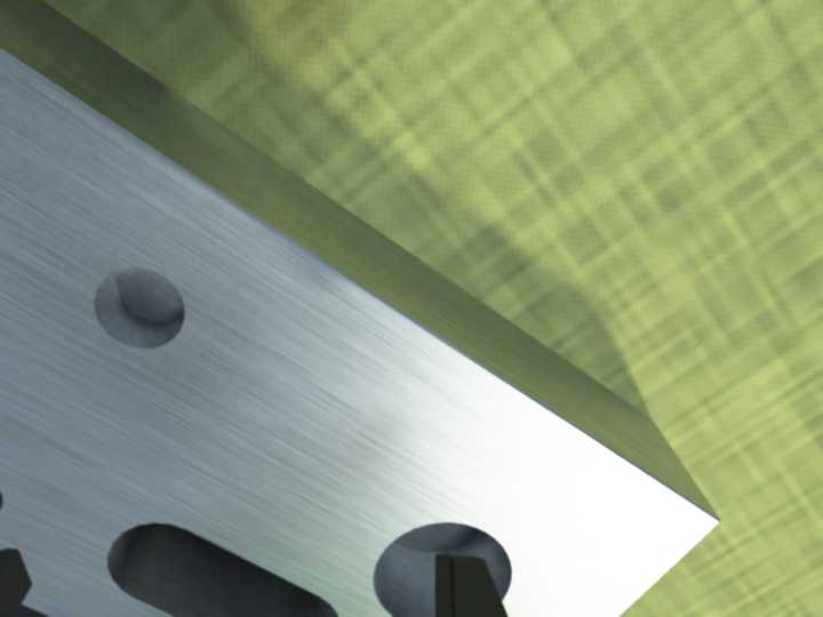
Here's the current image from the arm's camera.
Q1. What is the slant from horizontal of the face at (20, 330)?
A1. 0 degrees.

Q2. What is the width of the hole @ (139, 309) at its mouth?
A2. 1.4 centimetres.

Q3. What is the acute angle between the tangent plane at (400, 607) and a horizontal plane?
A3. 90 degrees.

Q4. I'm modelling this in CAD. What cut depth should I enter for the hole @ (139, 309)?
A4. 1.1 centimetres.

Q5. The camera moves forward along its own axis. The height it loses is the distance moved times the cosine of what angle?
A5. 23 degrees.

